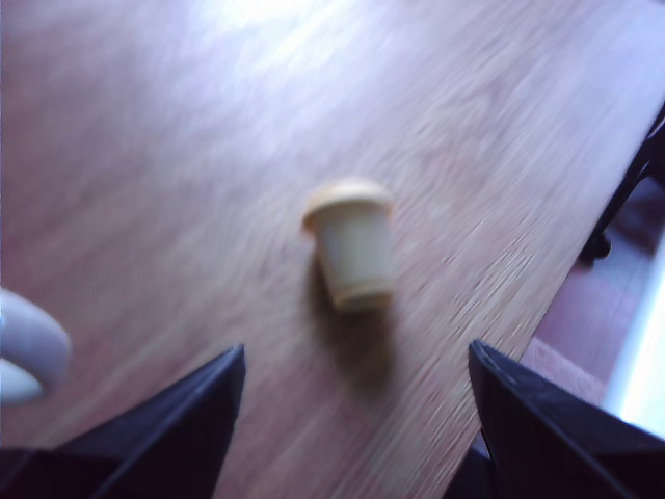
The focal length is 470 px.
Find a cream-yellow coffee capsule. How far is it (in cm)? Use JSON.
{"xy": [347, 212], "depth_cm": 17.4}
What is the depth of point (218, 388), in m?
0.111
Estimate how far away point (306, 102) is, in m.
0.259
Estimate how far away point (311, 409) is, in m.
0.161
